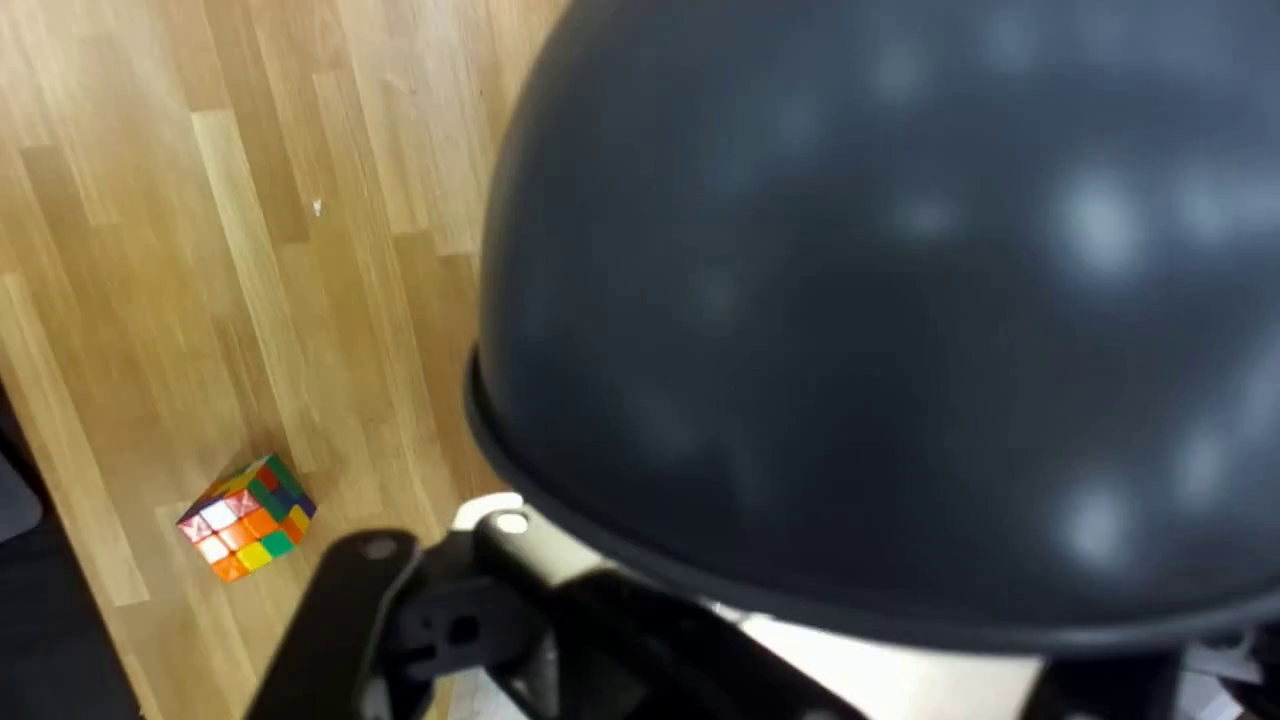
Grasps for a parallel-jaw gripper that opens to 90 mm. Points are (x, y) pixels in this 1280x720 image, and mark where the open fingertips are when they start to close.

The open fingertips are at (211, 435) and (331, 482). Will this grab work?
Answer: No

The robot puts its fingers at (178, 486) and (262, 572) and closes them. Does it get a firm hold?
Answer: Yes

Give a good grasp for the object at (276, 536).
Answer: [[215, 467], [291, 555]]

